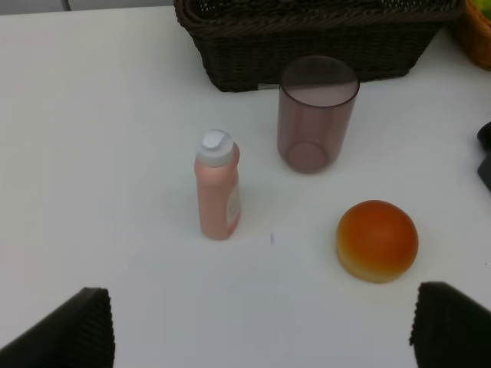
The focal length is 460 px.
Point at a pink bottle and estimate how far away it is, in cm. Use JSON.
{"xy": [219, 188], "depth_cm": 35.2}
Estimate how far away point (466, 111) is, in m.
0.525
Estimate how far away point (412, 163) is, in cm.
47.8
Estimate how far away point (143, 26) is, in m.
0.599
